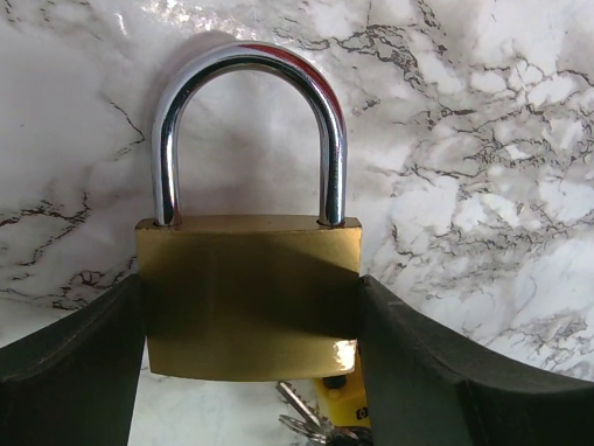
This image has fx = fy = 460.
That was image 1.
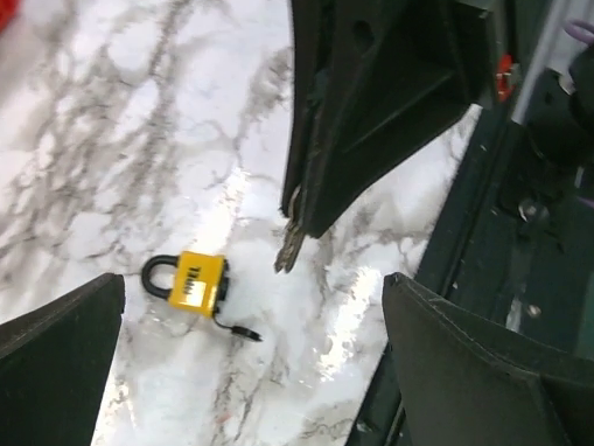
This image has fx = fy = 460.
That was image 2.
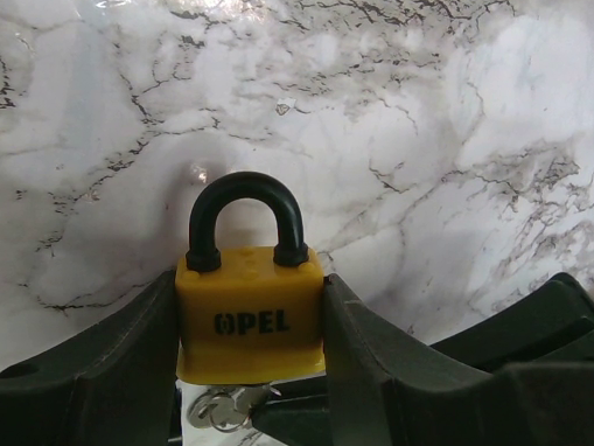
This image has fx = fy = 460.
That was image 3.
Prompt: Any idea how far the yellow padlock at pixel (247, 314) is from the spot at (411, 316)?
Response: 140 mm

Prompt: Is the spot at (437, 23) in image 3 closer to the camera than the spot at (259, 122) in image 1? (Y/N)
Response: N

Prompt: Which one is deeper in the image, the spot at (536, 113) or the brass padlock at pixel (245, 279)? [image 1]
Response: the spot at (536, 113)

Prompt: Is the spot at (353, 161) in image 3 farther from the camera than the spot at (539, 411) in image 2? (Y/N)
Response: Y

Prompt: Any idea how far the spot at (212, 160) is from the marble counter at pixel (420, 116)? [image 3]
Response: 94 mm

